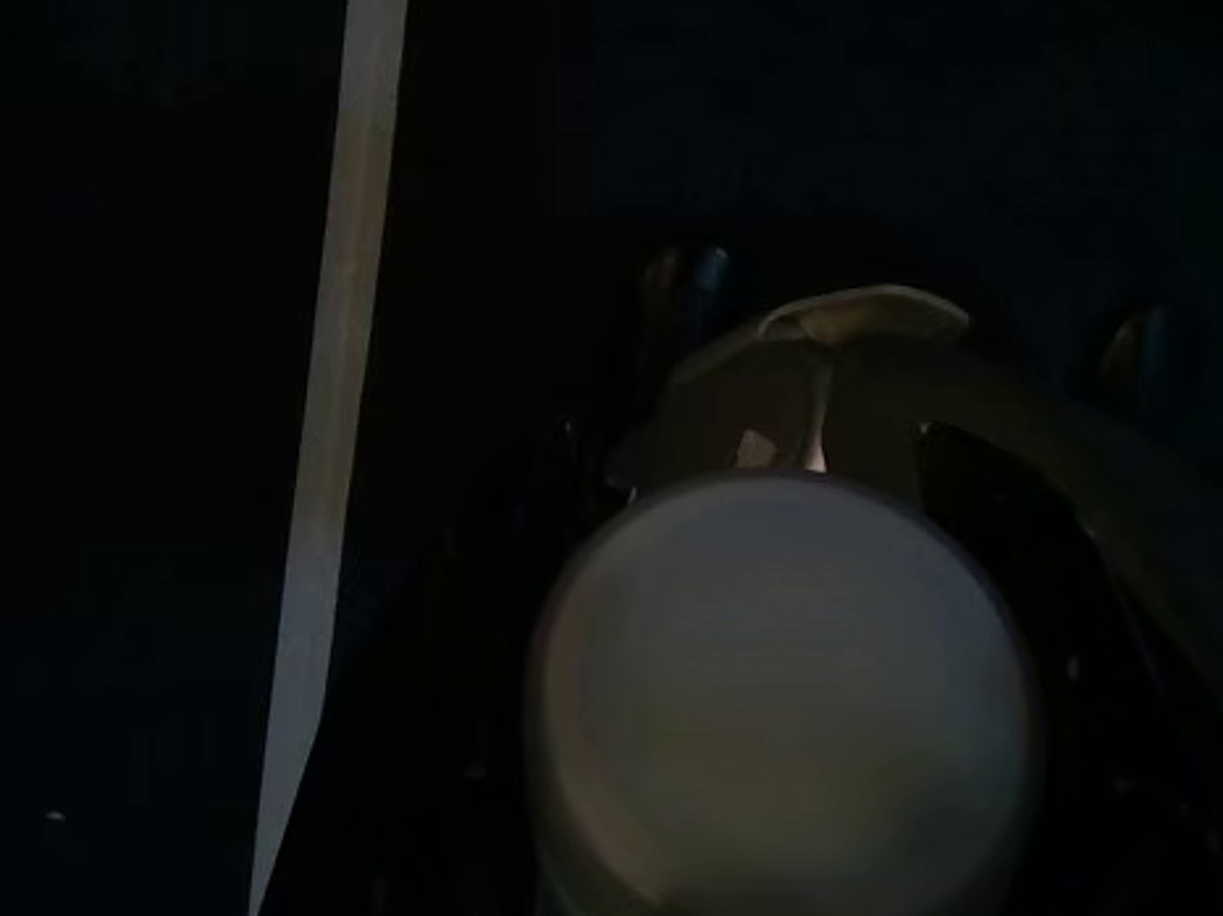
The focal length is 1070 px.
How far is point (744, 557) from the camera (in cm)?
8.0
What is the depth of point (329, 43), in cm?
55.7
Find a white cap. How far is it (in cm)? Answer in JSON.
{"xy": [780, 707], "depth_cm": 7.5}
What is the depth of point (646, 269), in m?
0.596
